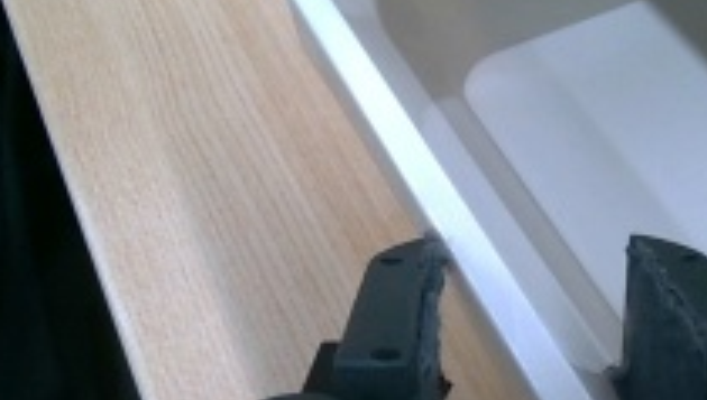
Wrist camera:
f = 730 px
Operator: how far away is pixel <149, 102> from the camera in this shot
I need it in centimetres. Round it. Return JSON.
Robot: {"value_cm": 21}
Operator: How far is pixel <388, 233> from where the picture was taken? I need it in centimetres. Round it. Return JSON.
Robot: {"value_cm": 17}
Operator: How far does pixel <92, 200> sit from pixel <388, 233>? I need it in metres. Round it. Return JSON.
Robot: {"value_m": 0.07}
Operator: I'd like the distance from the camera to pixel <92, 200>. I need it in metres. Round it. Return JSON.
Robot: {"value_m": 0.19}
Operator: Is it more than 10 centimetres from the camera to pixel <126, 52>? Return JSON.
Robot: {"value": true}
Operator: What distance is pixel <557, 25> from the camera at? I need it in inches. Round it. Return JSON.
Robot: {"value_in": 8}
